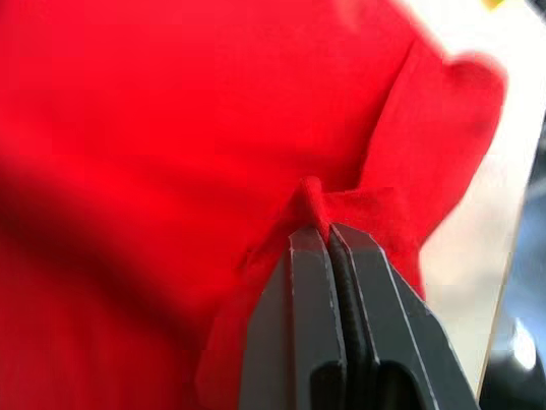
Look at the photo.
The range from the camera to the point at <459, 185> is 25.2 cm.
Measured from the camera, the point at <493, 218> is 30.0 cm away.
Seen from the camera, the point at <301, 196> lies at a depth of 10.0 cm.
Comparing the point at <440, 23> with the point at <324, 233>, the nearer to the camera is the point at <324, 233>.
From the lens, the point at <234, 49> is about 24.1 cm away.
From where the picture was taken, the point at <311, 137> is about 23.4 cm away.
